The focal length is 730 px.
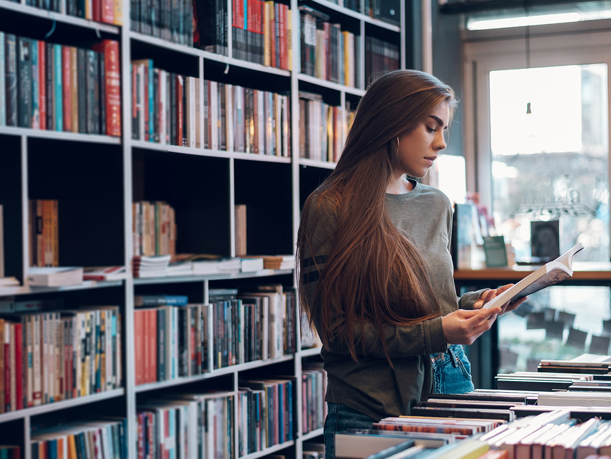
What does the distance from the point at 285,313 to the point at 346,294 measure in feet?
4.65

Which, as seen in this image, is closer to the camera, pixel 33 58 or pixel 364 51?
pixel 33 58

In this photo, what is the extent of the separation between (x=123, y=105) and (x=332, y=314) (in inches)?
42.7

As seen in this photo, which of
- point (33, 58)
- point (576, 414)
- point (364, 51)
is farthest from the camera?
point (364, 51)

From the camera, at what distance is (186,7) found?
246 centimetres

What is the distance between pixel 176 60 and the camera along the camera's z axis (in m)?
2.53

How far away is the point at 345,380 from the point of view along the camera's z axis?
1.52 metres

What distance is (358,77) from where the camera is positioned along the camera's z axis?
340 cm

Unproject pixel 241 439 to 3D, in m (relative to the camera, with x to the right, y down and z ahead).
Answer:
(-0.23, 0.76, 2.65)

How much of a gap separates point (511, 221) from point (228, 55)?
2.62 m

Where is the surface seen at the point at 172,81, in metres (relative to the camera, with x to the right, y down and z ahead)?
(-0.44, -0.49, 2.42)

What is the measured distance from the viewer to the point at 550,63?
181 inches

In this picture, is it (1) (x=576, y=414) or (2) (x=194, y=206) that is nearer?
(1) (x=576, y=414)

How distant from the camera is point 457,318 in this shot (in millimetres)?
1438

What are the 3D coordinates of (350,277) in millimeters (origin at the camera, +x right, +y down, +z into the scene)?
(92, 97, 1482)

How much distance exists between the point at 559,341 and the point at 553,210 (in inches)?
41.2

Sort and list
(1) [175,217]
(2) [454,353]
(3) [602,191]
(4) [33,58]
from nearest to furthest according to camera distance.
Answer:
(2) [454,353] → (4) [33,58] → (1) [175,217] → (3) [602,191]

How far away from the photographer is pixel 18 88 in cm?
193

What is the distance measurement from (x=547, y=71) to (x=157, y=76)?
3.08m

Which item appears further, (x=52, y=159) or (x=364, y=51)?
(x=364, y=51)

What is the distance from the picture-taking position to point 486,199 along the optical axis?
4.70m

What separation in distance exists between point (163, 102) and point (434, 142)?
108 cm

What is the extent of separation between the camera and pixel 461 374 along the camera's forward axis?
1667 millimetres
